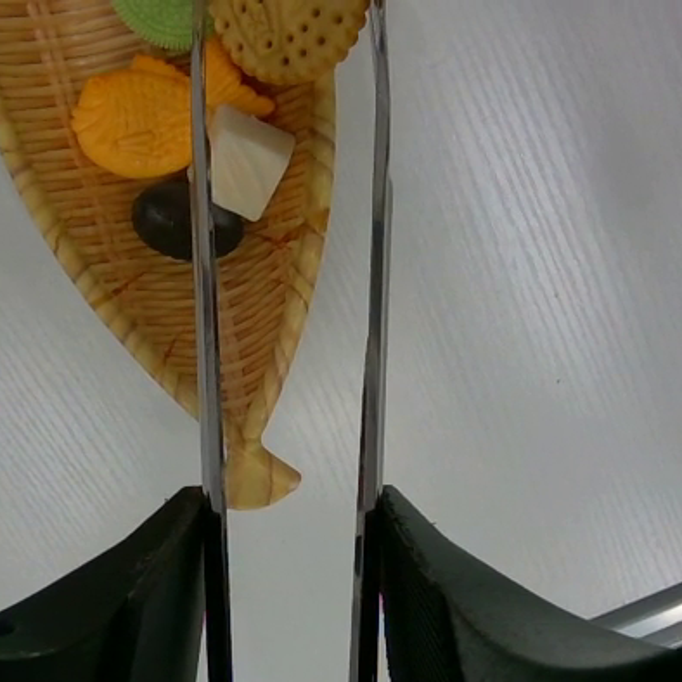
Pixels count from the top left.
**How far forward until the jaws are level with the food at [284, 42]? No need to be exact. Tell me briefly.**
The food at [284, 42]: 13 cm.

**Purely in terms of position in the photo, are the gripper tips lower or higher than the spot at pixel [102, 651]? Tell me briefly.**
The gripper tips are higher in the photo.

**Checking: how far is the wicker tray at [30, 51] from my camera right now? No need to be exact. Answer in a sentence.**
I'd say 21 cm.

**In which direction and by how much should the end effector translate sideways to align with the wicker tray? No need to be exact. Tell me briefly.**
For the wicker tray: 8 cm to the left.

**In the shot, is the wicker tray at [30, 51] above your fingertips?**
Yes.

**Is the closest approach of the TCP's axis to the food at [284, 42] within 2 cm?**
No.

